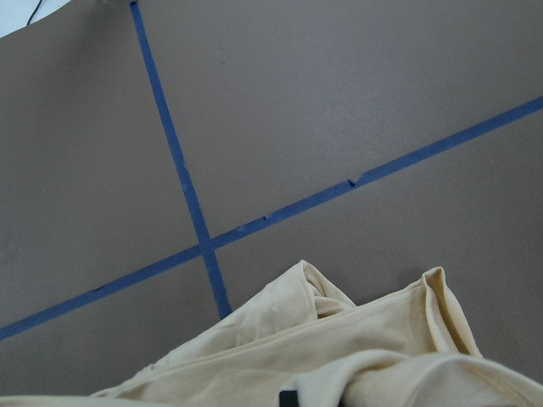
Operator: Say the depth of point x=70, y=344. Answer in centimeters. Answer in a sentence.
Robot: From the viewpoint of this photo, point x=70, y=344 is 30.3 centimeters away.
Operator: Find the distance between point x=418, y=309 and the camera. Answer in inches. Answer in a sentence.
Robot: Point x=418, y=309 is at a depth of 10.0 inches.
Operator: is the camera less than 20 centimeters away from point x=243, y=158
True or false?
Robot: false
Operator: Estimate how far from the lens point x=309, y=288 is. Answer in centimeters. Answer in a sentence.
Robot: From where the picture was taken, point x=309, y=288 is about 26.3 centimeters away.
